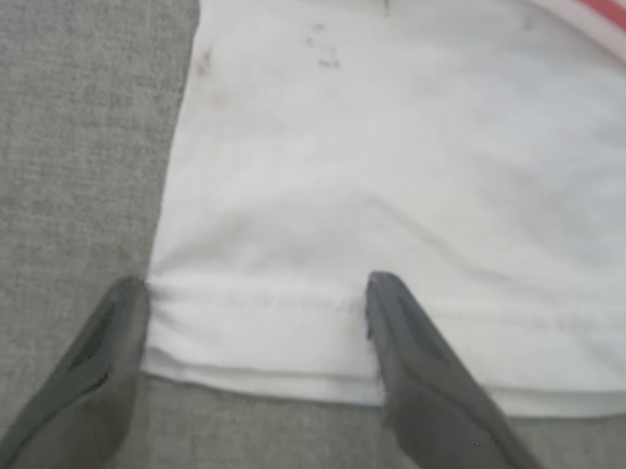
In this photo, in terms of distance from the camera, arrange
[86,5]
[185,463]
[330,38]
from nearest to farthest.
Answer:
[185,463] < [86,5] < [330,38]

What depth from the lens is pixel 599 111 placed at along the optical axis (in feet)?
0.42

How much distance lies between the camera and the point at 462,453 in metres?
0.07

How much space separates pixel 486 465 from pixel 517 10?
0.10 metres

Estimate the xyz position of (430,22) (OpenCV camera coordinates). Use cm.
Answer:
(2.6, -4.8, 13.0)

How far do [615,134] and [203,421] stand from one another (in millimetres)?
106

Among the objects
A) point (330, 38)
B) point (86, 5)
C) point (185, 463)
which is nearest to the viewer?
point (185, 463)

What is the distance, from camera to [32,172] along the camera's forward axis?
0.09 m

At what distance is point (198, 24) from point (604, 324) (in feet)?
0.34

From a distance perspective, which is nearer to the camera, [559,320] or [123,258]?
[123,258]

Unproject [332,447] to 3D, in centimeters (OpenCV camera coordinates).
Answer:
(0.3, 3.6, 9.2)

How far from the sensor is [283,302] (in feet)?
0.33

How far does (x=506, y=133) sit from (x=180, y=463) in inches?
3.71

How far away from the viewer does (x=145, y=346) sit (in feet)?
0.29

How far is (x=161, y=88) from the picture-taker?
105 mm

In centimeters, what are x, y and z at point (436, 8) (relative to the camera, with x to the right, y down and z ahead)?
(2.8, -5.1, 13.0)

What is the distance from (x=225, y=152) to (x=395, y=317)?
4.5 cm

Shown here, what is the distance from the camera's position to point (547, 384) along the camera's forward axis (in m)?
0.11

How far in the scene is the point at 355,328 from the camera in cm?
10.2

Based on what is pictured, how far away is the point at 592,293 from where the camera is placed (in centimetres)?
11.8

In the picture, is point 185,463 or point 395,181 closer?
point 185,463

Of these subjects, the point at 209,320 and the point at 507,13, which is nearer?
the point at 209,320
